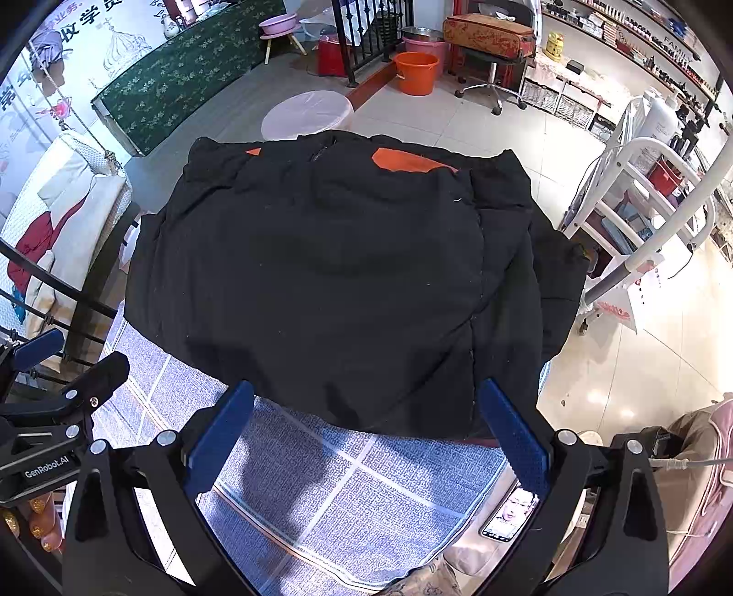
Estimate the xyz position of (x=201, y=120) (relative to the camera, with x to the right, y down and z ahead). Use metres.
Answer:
(-1.237, -1.335, 1.574)

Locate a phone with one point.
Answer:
(509, 514)

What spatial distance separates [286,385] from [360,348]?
0.214 feet

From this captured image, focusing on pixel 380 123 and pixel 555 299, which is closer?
pixel 555 299

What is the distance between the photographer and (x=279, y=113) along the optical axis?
824 millimetres

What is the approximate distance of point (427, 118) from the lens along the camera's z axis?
140.1 centimetres

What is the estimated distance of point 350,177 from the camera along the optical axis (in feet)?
0.734

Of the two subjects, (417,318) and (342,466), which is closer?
(417,318)

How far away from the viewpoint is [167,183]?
1.335 metres

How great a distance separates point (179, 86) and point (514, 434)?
2.614m

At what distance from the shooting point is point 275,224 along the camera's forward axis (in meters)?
0.217

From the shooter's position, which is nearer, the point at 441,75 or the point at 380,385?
the point at 380,385

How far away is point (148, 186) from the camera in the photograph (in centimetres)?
136.6

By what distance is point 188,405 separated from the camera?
1.101 ft

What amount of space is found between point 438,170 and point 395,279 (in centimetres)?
12.4

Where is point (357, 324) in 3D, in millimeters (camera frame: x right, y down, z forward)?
(-4, 19, 182)

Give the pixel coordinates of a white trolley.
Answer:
[642, 206]

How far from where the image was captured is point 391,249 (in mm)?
188

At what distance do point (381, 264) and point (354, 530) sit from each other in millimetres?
305
